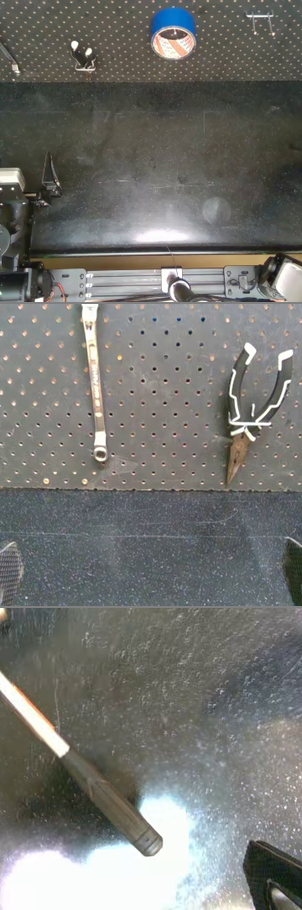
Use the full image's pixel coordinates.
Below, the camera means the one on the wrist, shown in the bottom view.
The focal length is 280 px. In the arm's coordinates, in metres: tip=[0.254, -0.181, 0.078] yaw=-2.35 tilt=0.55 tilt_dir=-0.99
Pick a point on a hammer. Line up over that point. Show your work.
Hammer: pixel (46, 734)
Where the gripper would land: (107, 817)
Error right in the picture ≈ -0.038 m
Error up in the picture ≈ 0.050 m
Picture right, in the arm's axes = (cos(yaw), sin(yaw)) = (cos(-2.35), sin(-2.35)) = (-0.703, -0.711)
Picture up, in the arm's axes = (-sin(yaw), cos(yaw)) = (0.711, -0.703)
Move = error right × picture right + error up × picture up = -0.038 × (-0.703, -0.711) + 0.050 × (0.711, -0.703) = (0.062, -0.008) m
New position = tip + move = (0.254, -0.181) + (0.062, -0.008) = (0.316, -0.189) m
Distance to move = √(0.062² + (-0.008)²) = 0.063 m
Lined up before moving (within 0.02 m)? 0.063 ≥ 0.02, so no
